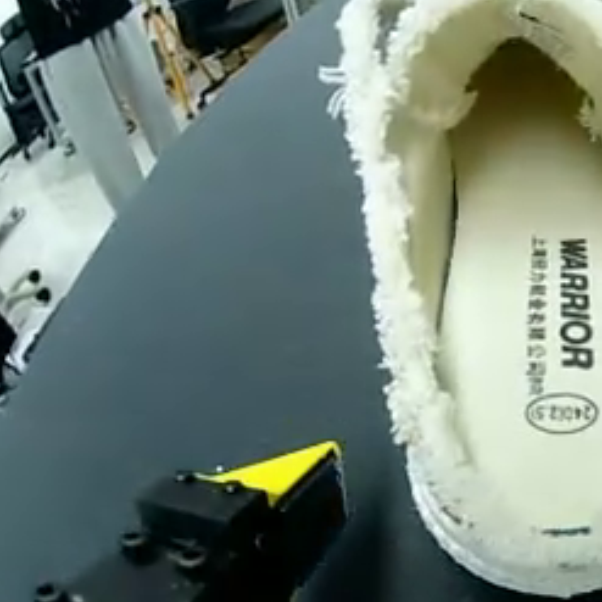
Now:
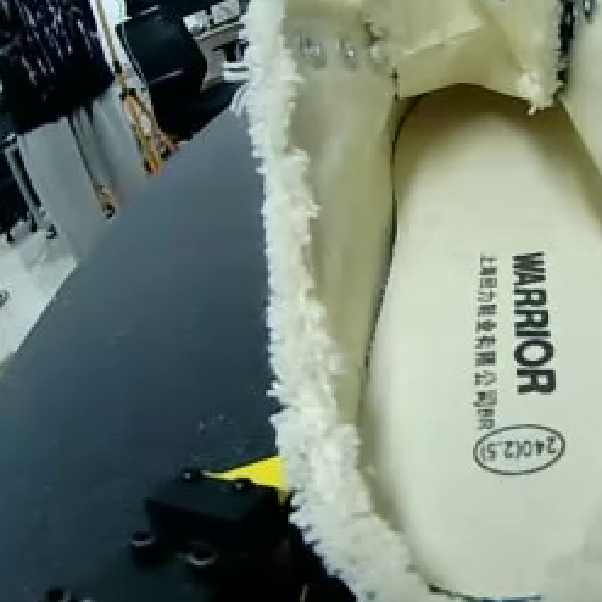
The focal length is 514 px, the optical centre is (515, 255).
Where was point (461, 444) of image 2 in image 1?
[516, 405]
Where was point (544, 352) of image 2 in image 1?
[584, 332]
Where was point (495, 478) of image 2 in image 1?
[542, 435]
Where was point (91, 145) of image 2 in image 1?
[114, 63]
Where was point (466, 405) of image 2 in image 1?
[520, 373]
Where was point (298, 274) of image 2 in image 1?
[400, 267]
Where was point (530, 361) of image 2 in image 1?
[572, 340]
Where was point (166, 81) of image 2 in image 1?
[194, 0]
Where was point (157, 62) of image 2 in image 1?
out of view
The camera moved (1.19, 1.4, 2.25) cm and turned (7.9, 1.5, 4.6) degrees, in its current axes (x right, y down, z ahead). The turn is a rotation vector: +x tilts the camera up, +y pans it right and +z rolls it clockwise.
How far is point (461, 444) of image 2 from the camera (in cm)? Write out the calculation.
Match in image 1: (516, 405)
Lens distortion: too large to triangulate
Depth by eye: about 9.3 cm
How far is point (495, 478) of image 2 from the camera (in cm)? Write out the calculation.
Match in image 1: (542, 435)
Lens distortion: too large to triangulate
Depth by eye: about 8.7 cm
